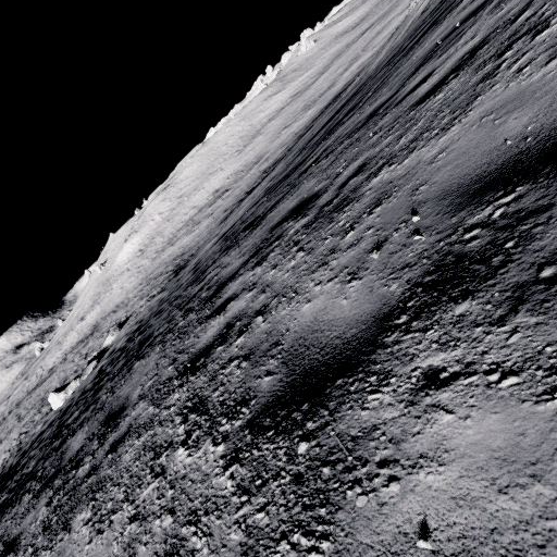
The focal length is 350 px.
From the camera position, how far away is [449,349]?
1309mm

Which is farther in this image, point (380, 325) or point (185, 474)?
point (185, 474)

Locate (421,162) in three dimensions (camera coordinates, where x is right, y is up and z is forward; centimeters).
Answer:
(111, 91, 285)

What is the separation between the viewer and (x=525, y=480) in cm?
87

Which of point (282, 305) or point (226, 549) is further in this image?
point (282, 305)

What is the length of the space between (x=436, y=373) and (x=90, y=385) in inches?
603

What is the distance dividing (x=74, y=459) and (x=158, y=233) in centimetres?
6479

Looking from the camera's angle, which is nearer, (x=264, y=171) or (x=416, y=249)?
(x=416, y=249)

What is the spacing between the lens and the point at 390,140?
4.09m

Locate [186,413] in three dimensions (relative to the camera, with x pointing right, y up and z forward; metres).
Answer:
(-0.77, -1.12, 2.82)

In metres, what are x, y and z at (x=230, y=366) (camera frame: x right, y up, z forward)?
(-0.41, -0.72, 2.84)

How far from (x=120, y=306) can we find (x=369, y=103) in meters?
45.1

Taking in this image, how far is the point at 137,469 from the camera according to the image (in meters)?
2.76

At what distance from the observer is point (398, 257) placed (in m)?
2.05

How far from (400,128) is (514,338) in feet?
11.6

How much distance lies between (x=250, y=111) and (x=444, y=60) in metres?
79.4

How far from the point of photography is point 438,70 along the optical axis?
15.6 ft

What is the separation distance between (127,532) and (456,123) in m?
3.76

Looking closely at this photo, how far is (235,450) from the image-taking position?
1.88 metres

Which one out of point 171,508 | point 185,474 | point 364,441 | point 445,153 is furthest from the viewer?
point 445,153

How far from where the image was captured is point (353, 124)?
7.35m

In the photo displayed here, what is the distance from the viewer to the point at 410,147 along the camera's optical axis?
3.34 metres

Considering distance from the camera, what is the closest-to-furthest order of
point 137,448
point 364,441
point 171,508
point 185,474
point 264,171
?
1. point 364,441
2. point 171,508
3. point 185,474
4. point 137,448
5. point 264,171
